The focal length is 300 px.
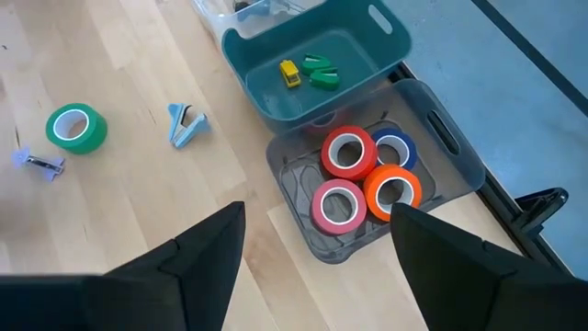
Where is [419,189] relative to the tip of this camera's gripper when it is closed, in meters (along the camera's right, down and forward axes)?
(0.129, 0.010, 0.222)

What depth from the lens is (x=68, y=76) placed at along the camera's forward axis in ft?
1.377

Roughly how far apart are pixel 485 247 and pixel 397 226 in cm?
3.2

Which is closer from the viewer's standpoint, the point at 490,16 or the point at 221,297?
the point at 221,297

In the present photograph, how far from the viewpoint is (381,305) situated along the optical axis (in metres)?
0.334

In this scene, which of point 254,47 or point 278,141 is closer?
point 278,141

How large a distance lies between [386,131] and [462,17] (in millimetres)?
1505

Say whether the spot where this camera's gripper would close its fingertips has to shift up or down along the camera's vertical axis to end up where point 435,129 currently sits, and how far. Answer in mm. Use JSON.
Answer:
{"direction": "up", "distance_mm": 59}

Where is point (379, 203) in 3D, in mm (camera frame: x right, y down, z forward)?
(100, 46, 345)

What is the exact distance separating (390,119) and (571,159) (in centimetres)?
137.3

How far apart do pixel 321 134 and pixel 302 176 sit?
5.6 centimetres

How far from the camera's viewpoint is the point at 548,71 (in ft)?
4.567

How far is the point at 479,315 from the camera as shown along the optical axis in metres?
0.064

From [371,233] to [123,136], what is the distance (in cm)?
33.9

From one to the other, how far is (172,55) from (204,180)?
199 mm

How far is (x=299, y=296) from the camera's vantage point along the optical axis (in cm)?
33.6

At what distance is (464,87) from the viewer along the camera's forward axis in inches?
53.40

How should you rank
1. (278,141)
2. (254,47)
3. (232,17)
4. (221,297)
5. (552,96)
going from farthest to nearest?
1. (552,96)
2. (254,47)
3. (232,17)
4. (278,141)
5. (221,297)

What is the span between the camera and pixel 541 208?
1.147 ft

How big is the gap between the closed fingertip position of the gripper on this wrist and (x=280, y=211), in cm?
26.0

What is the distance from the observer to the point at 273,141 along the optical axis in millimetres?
313

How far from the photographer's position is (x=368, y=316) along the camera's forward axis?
0.330 m

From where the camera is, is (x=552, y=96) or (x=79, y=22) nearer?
(x=79, y=22)

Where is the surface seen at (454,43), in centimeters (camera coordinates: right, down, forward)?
(77.8, -58.2, 143.4)

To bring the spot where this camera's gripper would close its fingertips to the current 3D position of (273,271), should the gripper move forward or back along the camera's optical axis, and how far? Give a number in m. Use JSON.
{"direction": "forward", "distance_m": 0.234}

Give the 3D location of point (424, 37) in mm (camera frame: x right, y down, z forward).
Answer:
(639, -617, 1444)

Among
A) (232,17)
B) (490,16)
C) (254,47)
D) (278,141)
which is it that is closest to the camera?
(278,141)
